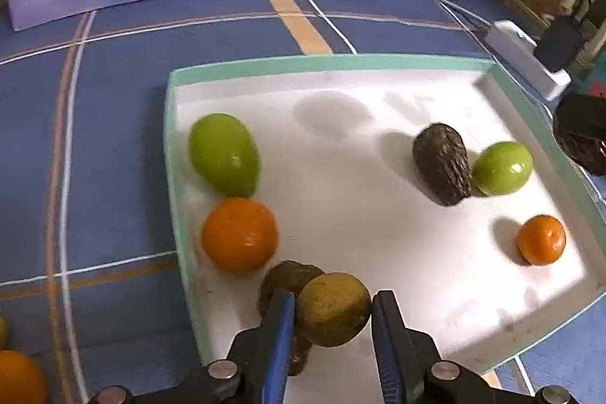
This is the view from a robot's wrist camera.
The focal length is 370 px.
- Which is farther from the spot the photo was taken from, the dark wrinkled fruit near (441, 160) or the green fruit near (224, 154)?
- the dark wrinkled fruit
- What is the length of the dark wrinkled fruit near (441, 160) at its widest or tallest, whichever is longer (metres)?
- 0.055 metres
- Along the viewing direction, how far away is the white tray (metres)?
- 0.263 metres
